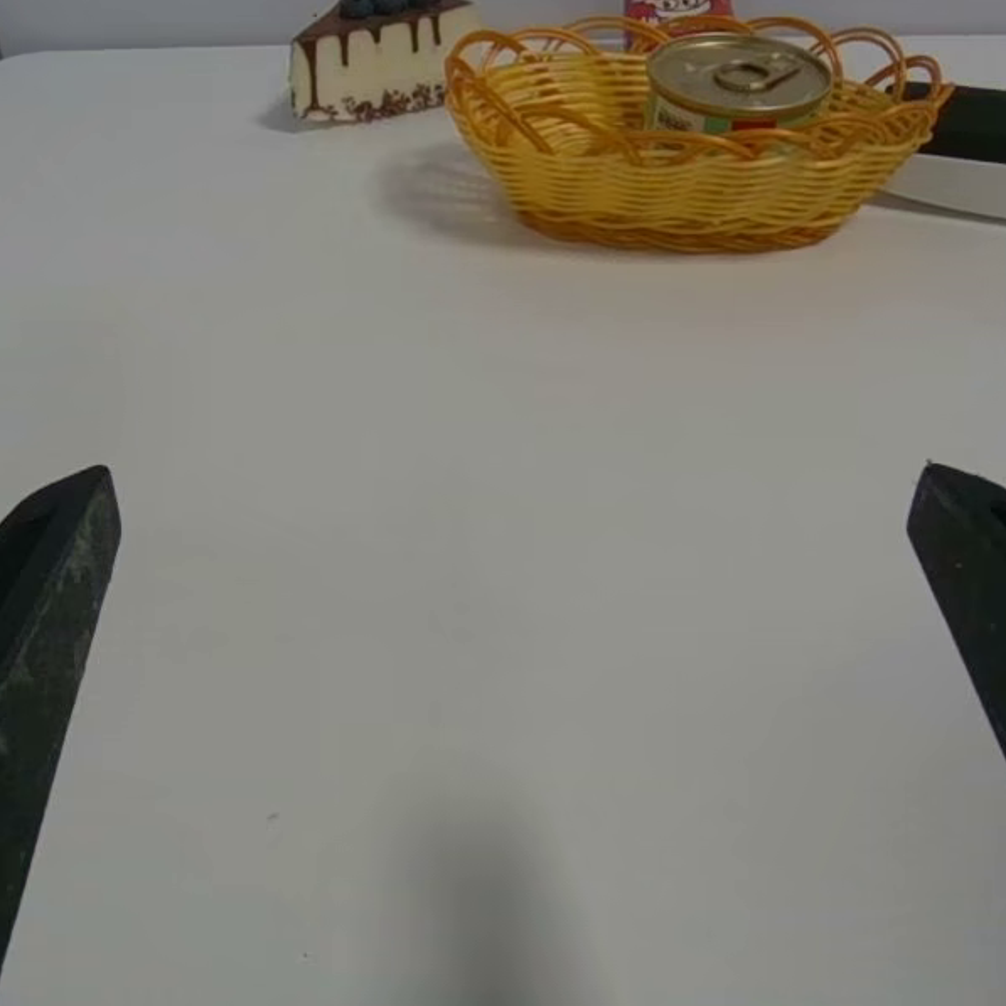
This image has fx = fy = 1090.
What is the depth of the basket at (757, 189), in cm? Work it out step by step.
Real size ≈ 16.4 cm
Edge pixels: (462, 134), (929, 134)
Size in the image = 929 − 462 = 467 px
Depth = focal length × real size / size in the image = 1090 × 16.4 / 467 = 38.3 cm
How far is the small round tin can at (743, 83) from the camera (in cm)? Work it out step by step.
Real size ≈ 6.3 cm
Edge pixels: (652, 83), (831, 83)
Size in the image = 831 − 652 = 179 px
Depth = focal length × real size / size in the image = 1090 × 6.3 / 179 = 38.4 cm
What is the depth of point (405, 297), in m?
0.389
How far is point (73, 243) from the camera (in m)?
0.427
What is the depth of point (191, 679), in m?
0.259
